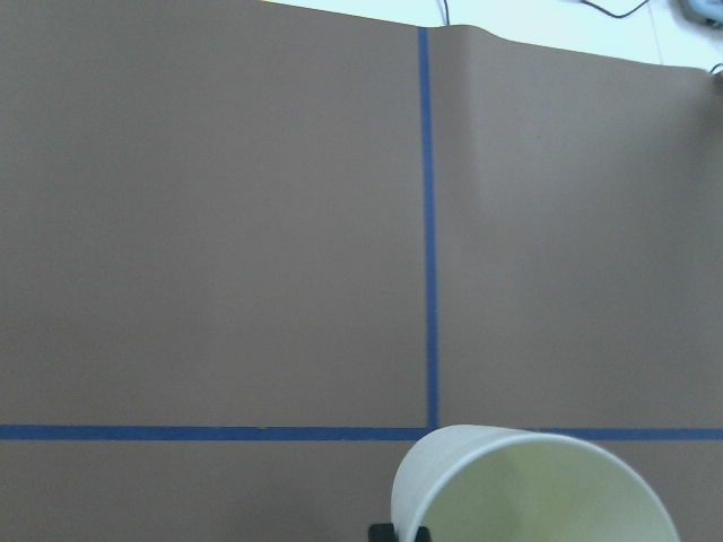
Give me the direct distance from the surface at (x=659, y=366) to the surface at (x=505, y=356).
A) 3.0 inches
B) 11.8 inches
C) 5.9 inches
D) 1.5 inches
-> C)
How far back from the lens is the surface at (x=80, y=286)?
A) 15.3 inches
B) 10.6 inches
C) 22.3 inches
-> A)
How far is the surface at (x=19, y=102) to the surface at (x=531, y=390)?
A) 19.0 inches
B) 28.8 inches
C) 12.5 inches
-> A)
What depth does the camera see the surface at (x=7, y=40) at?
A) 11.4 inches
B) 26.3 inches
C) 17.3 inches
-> C)
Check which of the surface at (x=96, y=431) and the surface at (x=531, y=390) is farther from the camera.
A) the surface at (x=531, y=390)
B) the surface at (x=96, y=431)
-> A)
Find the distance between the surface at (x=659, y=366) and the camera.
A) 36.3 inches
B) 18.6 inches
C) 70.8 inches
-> B)
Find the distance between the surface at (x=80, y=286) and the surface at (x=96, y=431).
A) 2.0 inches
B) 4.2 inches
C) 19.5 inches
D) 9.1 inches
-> B)
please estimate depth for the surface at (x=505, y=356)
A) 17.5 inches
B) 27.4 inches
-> A)
